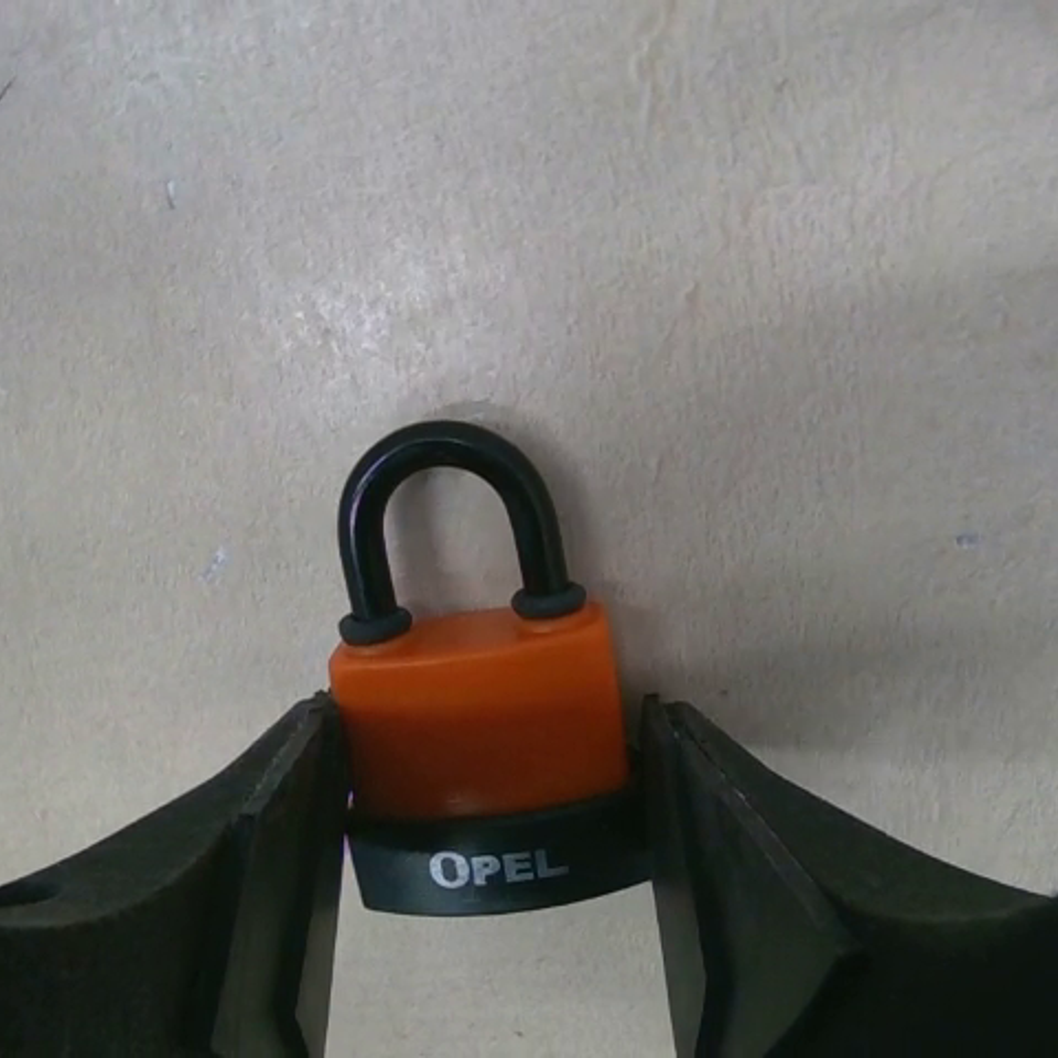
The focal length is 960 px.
1. Is the orange padlock seen at x=494, y=814's width bigger than 0.9 inches? Return a boolean.
true
2. Need the orange padlock seen at x=494, y=814's length. (in inches) No need to be exact.
3 inches
3. Where along the depth axis is the orange padlock seen at x=494, y=814, counting from the camera, in inches? No need to be exact.
5 inches
